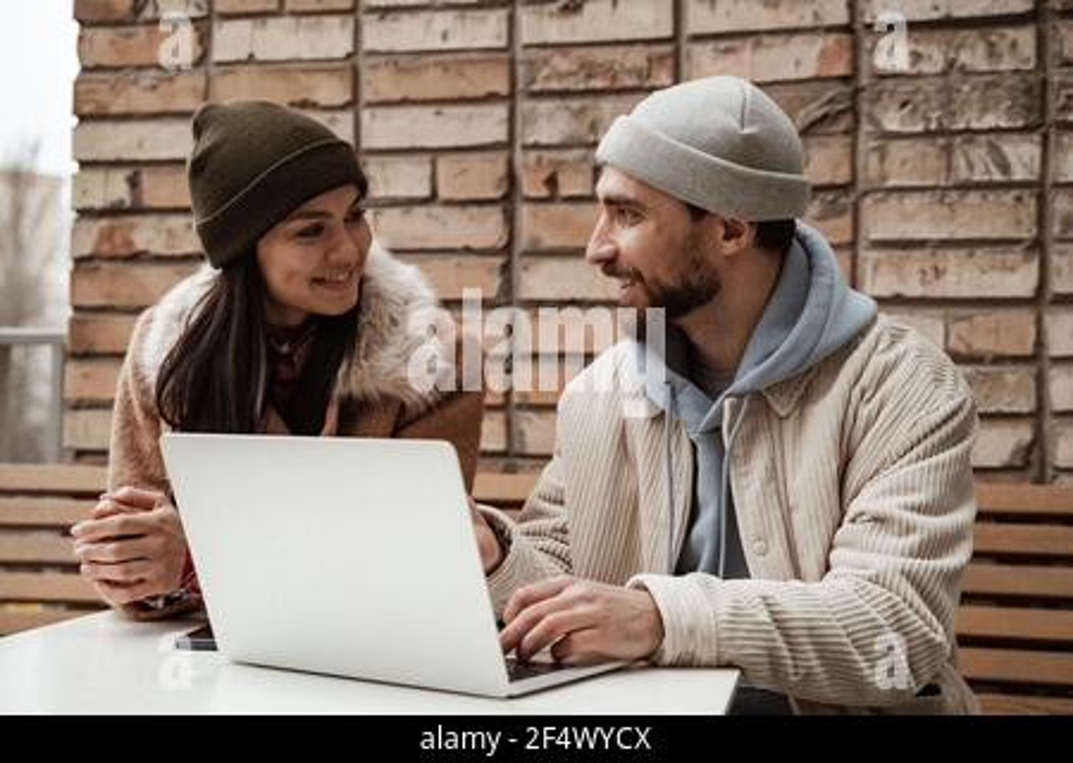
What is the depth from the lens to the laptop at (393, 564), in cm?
106.0
